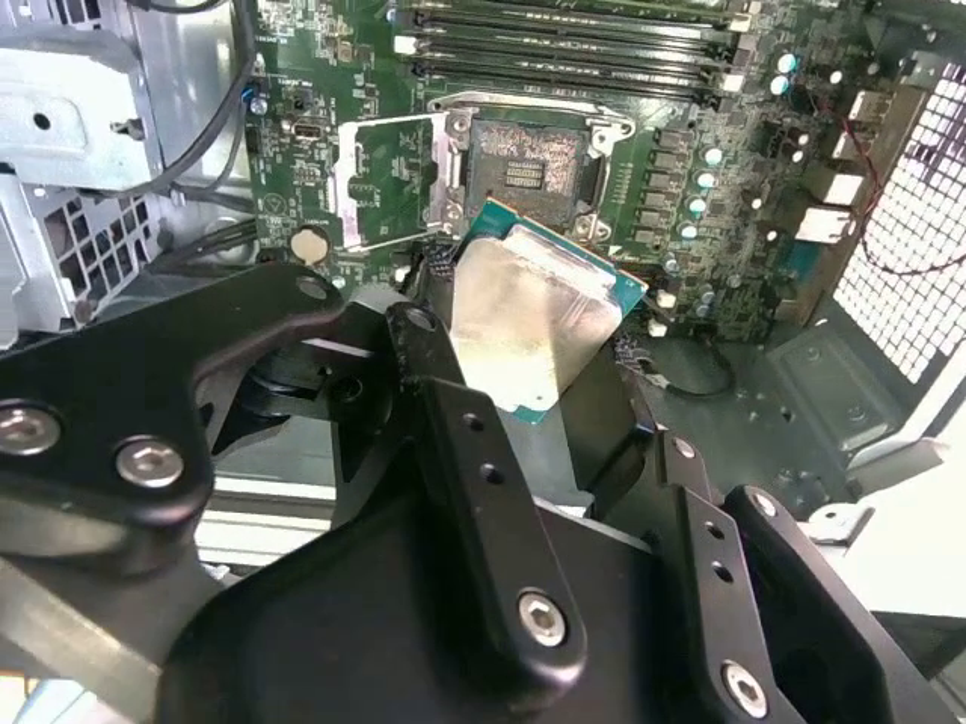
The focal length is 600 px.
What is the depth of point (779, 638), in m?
0.095
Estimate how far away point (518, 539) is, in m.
0.070
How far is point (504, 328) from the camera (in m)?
0.147
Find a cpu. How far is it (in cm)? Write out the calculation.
Pixel: (536, 323)
Opposite edges: (453, 277), (592, 356)
Span in the image = sqrt((592 - 453)^2 + (356 - 277)^2) = 160 px
Real span ≈ 4.1 cm
Distance from the camera = focal length * real span / span in the image = 600 * 4.1 / 160 = 15.4 cm
